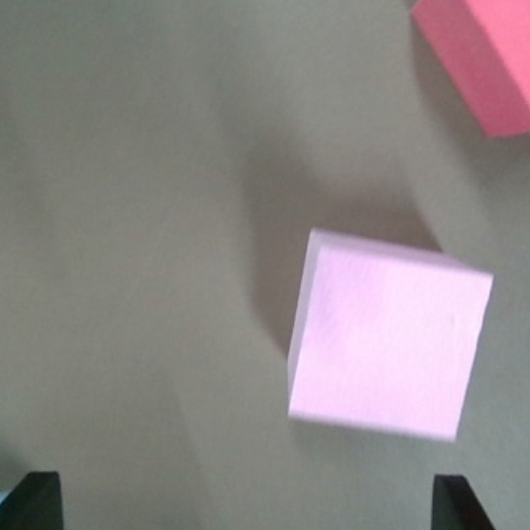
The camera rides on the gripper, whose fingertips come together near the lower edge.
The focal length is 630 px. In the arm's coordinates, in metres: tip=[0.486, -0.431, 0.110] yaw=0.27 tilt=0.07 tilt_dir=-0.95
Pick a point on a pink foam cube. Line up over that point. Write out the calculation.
Pink foam cube: pixel (390, 332)
Where the gripper would land: (256, 372)
Gap right in the picture ≈ 0.048 m
Gap up in the picture ≈ 0.034 m
Picture right, in the arm's axes = (cos(yaw), sin(yaw)) = (cos(0.27), sin(0.27)) = (0.964, 0.267)
Picture up, in the arm's axes = (-sin(yaw), cos(yaw)) = (-0.267, 0.964)
Move = gap right × picture right + gap up × picture up = 0.048 × (0.964, 0.267) + 0.034 × (-0.267, 0.964) = (0.037, 0.046) m
Goal = tip + move = (0.486, -0.431) + (0.037, 0.046) = (0.523, -0.385) m
Length of the move = √(0.037² + 0.046²) = 0.059 m
Lined up already (within 0.02 m)? 0.059 ≥ 0.02, so no
